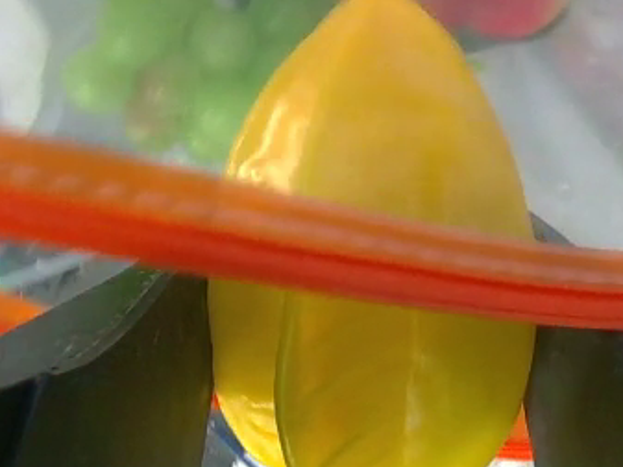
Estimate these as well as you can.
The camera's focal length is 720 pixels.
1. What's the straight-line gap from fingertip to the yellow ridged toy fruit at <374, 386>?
4.8 centimeters
